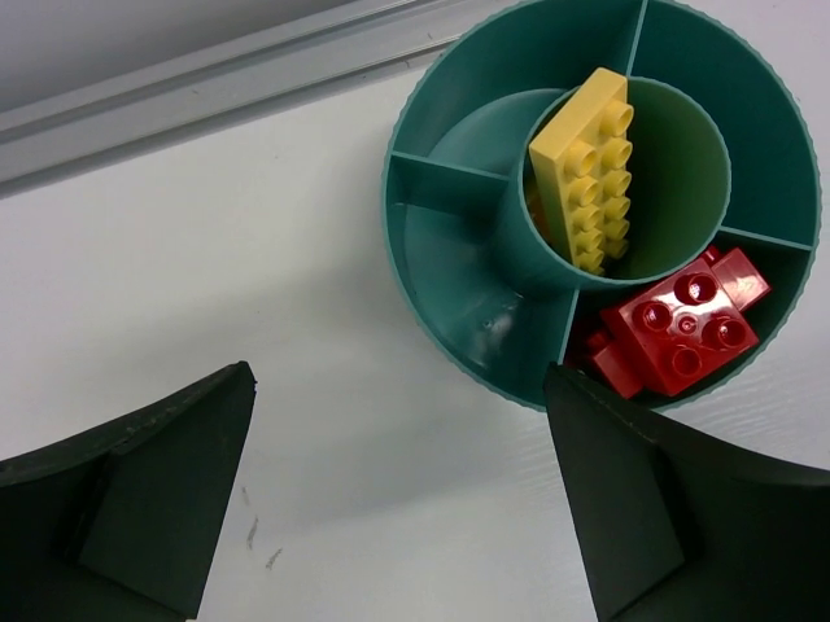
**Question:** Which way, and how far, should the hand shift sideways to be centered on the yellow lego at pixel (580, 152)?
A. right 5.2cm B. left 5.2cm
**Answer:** A

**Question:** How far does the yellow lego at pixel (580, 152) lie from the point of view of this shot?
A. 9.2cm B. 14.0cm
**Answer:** B

